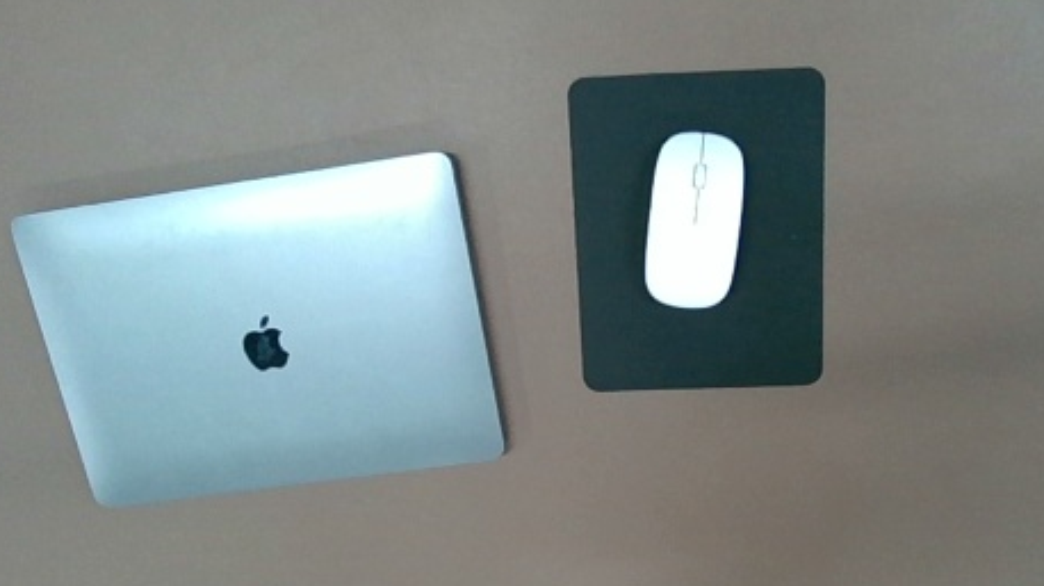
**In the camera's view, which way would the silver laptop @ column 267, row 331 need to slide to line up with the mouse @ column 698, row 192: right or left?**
right

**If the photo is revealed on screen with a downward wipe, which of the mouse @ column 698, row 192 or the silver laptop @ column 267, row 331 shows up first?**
the mouse

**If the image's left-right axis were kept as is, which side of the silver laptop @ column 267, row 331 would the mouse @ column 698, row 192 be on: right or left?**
right

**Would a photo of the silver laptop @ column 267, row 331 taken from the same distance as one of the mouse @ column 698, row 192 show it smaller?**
no

